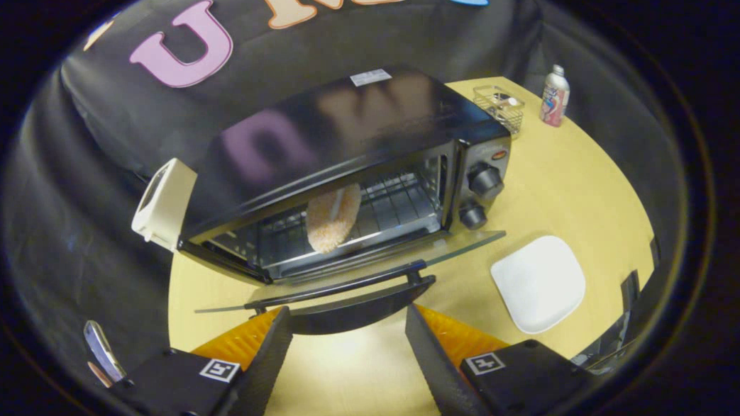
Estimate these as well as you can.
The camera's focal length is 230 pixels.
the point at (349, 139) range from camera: 7.4 inches
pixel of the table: (343, 375)
